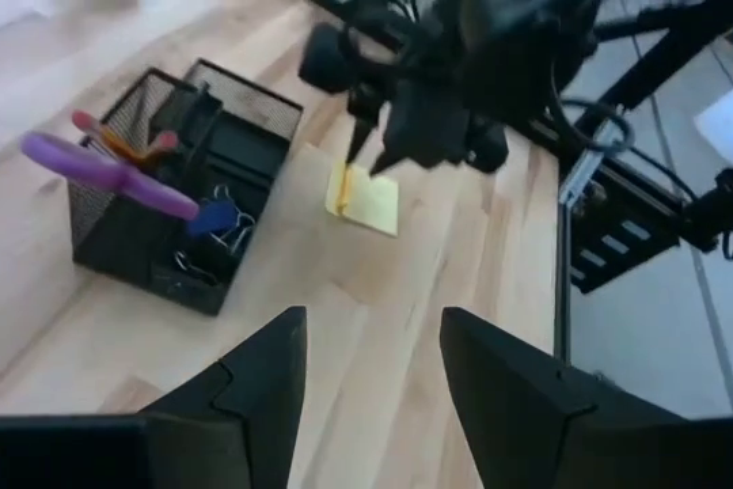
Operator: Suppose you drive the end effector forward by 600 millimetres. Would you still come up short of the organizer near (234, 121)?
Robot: no
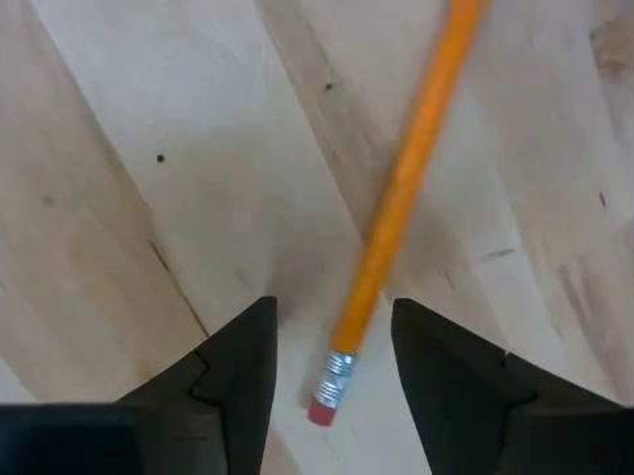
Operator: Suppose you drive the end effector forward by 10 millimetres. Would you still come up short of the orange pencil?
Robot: yes
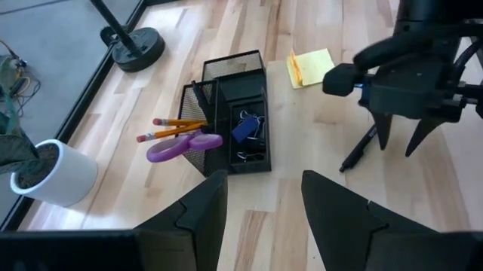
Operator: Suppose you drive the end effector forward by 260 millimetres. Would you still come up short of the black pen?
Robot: no
